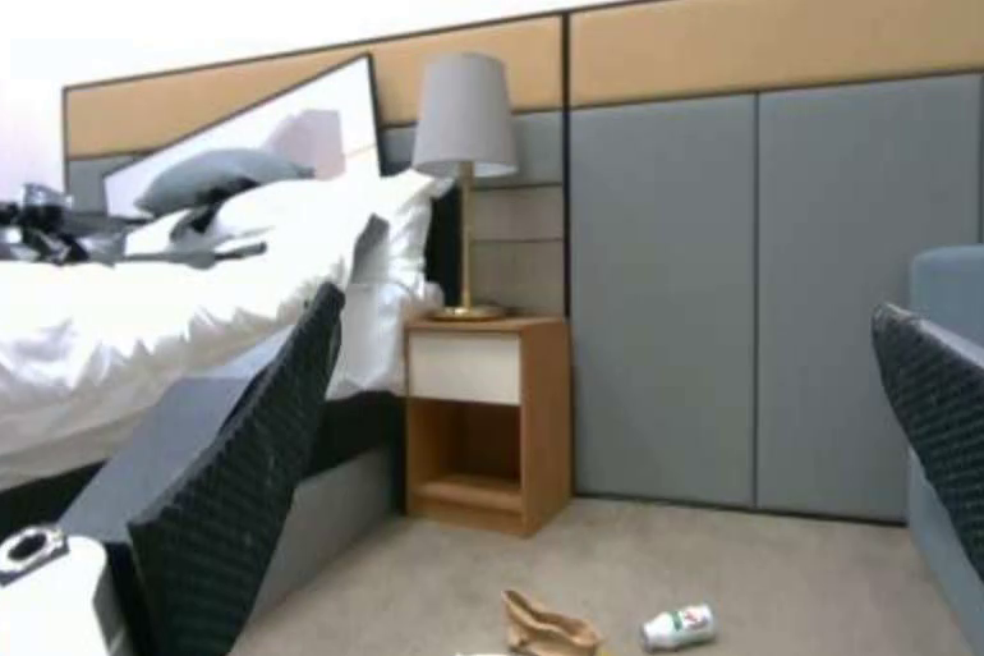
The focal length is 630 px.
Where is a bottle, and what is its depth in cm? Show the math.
Position in the image: (684, 627)
Edge pixels: (642, 637), (714, 619)
Size in the image = sqrt((714 - 642)^2 + (637 - 619)^2) = 74 px
Physical size ≈ 13.3 cm
Depth = focal length * physical size / size in the image = 630 * 13.3 / 74 = 113.2 cm
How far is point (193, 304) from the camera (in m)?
1.048
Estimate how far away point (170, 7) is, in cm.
225.0
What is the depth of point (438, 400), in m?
1.795
